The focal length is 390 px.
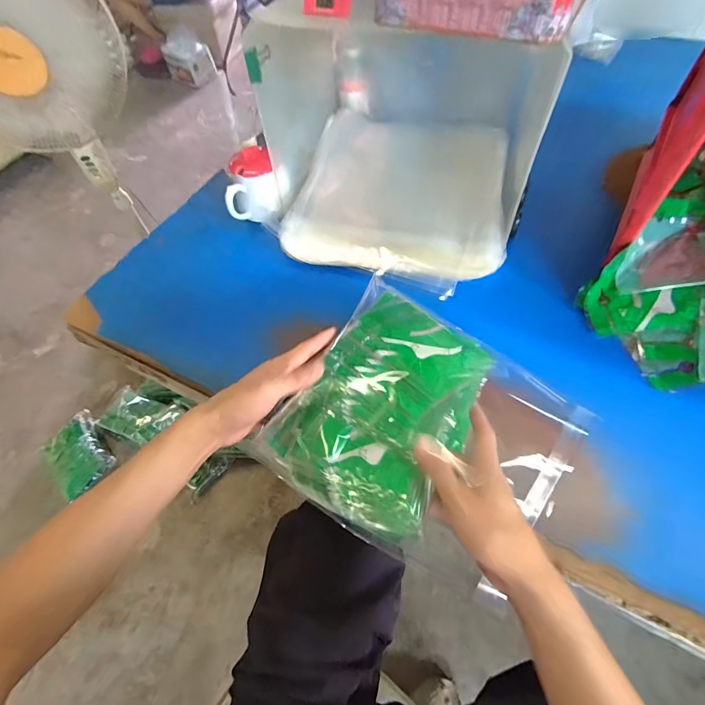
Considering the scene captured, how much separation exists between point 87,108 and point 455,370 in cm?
116.6

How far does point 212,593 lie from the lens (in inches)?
41.63

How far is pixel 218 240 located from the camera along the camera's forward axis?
24.93 inches

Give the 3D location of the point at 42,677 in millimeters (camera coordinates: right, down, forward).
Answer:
(-752, 787, 941)

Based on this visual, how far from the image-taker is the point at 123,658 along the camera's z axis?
956 millimetres

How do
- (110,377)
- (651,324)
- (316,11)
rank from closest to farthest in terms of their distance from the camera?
(316,11) → (651,324) → (110,377)

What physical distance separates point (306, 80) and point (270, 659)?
84.6cm

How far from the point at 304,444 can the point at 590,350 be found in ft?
1.282

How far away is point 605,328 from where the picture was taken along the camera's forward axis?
51.9cm

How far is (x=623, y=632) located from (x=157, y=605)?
3.754 feet

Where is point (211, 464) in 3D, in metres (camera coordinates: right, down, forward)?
(-0.422, 0.338, 1.163)

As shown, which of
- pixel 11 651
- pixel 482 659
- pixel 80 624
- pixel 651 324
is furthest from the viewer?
pixel 80 624

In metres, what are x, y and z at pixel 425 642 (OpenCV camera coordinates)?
(0.172, 0.681, 0.910)

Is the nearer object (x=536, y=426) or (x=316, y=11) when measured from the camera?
(x=316, y=11)

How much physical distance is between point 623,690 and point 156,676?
3.569ft

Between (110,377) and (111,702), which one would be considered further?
(110,377)

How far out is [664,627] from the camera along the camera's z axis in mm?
362

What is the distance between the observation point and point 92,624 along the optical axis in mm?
982

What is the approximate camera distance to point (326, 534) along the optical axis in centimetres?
46.7

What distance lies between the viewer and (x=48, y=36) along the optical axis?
77.8cm

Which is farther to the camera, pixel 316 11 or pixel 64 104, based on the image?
pixel 64 104

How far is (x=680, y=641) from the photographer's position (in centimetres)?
35.9

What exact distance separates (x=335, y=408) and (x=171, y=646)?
3.217 feet
